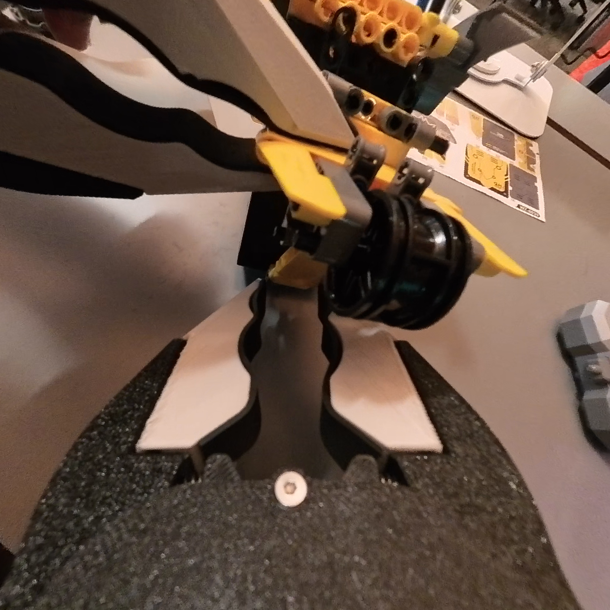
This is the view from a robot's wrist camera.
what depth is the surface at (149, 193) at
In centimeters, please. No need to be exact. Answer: 9
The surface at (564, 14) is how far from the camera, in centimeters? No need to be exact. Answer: 289
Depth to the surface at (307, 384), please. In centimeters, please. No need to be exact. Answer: 16
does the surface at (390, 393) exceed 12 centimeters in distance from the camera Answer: No.
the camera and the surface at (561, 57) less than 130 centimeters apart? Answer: No.
